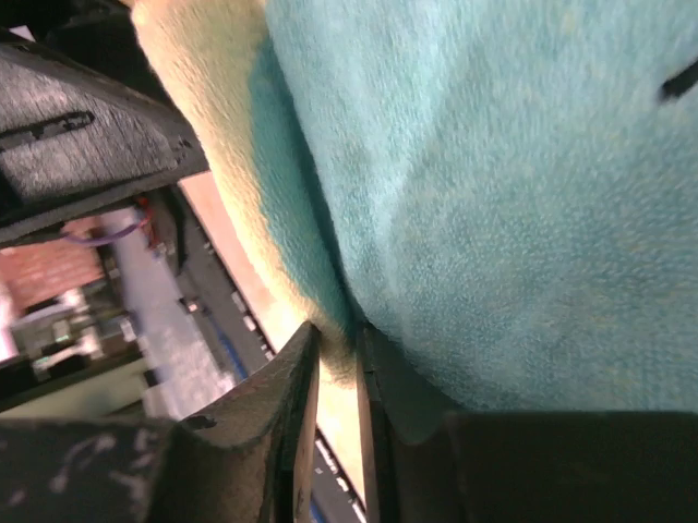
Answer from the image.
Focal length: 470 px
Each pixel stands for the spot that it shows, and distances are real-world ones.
Prompt: I'm wondering how far the point at [58, 24] is from the point at [416, 149]. Tell me briefly.
Response: About 15.3 centimetres, straight-line.

Prompt: Which lies at the greater depth: the point at [656, 224] or the point at [416, 149]? Tell me briefly.
Response: The point at [416, 149] sits farther back.

Prompt: Can you tell how far the point at [317, 62] is from the camera? Tell me briefly.
Response: Maybe 11.8 centimetres.

Prompt: How much distance separates the camera from the point at [555, 122]? Tell me briefly.
Response: I'd estimate 7.5 centimetres.

Prompt: From the camera's point of view, which is nearer: the point at [58, 24] or the point at [227, 46]? Tell me briefly.
Response: The point at [227, 46] is closest.

